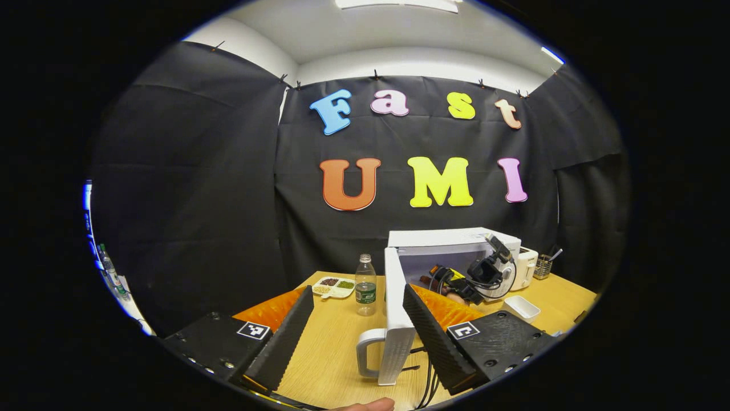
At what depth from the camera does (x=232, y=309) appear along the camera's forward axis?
1.767ft

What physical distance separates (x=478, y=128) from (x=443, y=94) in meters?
0.34

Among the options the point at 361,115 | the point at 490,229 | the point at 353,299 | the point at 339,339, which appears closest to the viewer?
the point at 339,339

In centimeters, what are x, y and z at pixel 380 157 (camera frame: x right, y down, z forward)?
(9.2, -29.3, 89.9)

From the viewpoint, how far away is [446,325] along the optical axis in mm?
75

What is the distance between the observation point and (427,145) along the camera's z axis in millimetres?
884

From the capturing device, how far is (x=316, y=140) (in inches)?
35.88

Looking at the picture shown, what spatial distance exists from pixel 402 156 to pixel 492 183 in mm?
530

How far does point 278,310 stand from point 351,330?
38.2 centimetres

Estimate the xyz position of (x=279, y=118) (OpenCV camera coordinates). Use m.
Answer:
(-0.504, -0.618, 0.908)

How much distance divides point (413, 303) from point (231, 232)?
0.78 meters

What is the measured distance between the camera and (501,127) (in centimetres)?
78.4

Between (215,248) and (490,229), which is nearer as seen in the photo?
(215,248)

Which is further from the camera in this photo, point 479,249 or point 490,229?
point 490,229

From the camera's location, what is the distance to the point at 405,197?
2.867ft

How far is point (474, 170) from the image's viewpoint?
2.748 feet

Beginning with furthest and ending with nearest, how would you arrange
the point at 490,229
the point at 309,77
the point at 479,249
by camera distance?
the point at 309,77
the point at 490,229
the point at 479,249

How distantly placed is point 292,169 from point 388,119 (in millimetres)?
608

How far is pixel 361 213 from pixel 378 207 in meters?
0.09

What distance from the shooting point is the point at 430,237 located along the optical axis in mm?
542

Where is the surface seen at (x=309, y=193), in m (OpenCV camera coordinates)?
(-0.264, -0.082, 0.882)

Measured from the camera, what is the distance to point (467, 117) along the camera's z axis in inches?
33.80

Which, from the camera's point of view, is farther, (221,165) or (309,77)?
(309,77)
